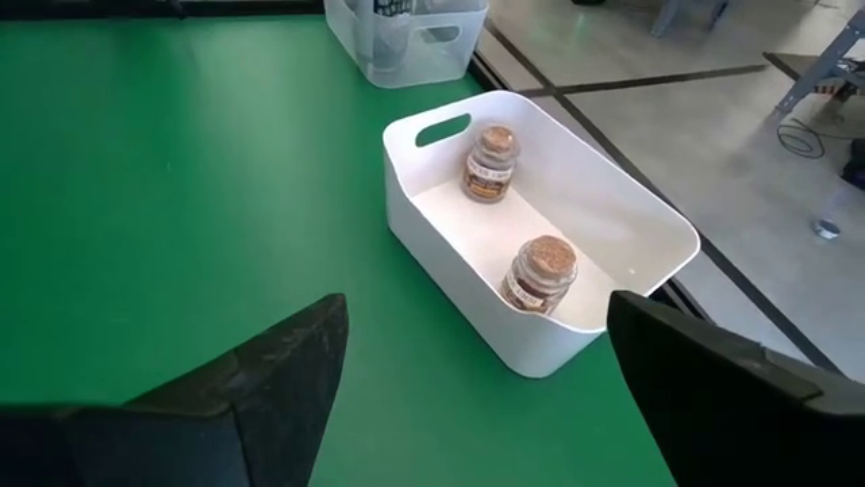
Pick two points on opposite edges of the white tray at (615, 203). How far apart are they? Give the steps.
Actual size: about 15.3 cm
Opposite edges: (435, 281), (592, 148)
Size in pixels = sqrt((592 - 435)^2 + (281 - 148)^2) = 206 px
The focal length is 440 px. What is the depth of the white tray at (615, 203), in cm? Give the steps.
Depth = focal length * actual size / size in pixels = 440 * 15.3 / 206 = 32.7 cm
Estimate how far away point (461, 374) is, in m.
0.28
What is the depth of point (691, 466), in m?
0.08
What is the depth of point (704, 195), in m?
1.90
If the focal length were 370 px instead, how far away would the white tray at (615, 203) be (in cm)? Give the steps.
Depth = focal length * actual size / size in pixels = 370 * 15.3 / 206 = 27.5 cm
